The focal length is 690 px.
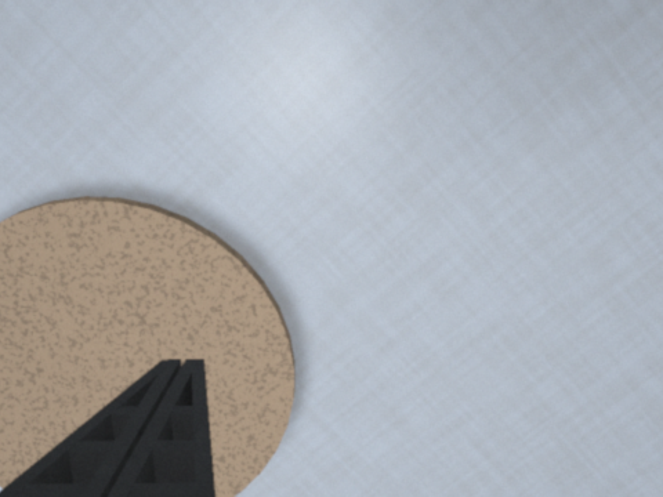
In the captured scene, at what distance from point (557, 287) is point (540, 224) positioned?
0.017 meters

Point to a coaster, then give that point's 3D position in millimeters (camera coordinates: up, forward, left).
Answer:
(97, 329), at (-20, 167, 57)

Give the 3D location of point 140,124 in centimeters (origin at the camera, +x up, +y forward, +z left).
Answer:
(2.8, 15.5, 4.3)

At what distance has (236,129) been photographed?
0.155m

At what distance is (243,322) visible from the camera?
0.544 ft

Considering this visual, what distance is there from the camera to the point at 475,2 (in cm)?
14.6

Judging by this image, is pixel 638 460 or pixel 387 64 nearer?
pixel 387 64

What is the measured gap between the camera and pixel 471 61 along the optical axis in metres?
0.150

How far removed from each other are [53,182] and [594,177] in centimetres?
12.5

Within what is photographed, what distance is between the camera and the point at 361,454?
0.182 m

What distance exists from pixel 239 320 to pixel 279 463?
0.044m

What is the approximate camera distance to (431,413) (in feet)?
0.583

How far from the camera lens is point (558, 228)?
0.161 m

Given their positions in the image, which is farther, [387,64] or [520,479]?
[520,479]

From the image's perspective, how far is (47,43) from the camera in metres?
0.150

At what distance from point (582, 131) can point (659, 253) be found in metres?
0.036

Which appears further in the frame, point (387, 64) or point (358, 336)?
point (358, 336)

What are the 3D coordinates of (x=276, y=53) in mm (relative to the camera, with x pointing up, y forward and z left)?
(43, 150, 12)
